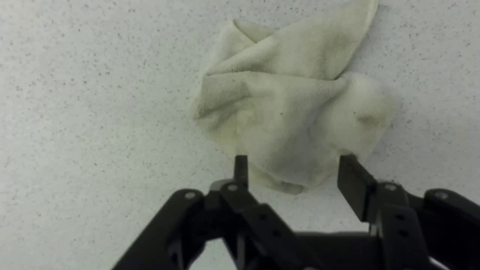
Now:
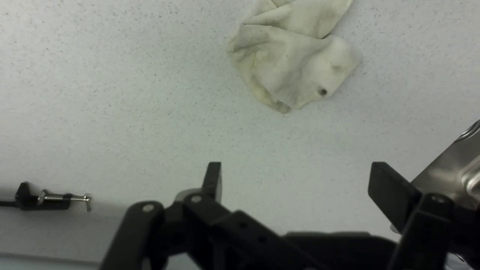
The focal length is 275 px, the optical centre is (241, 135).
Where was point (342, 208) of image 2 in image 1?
out of view
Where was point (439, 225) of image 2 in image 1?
on the gripper
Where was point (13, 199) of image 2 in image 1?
out of view
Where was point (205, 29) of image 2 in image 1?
[155, 90]
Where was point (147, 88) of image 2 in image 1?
[88, 184]
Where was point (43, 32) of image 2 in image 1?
out of view
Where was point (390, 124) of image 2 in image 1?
[461, 188]
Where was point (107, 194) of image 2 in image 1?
out of view
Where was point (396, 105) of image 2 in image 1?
[465, 161]
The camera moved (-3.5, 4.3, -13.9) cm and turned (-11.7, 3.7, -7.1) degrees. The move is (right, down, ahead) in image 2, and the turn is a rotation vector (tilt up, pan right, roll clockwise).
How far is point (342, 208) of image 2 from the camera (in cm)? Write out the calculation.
Match in image 1: out of view, so can't triangulate
Estimated depth ≈ 62.2 cm
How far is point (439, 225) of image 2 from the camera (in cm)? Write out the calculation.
Match in image 1: it moves with the camera, so can't triangulate
Estimated depth ≈ 9.1 cm
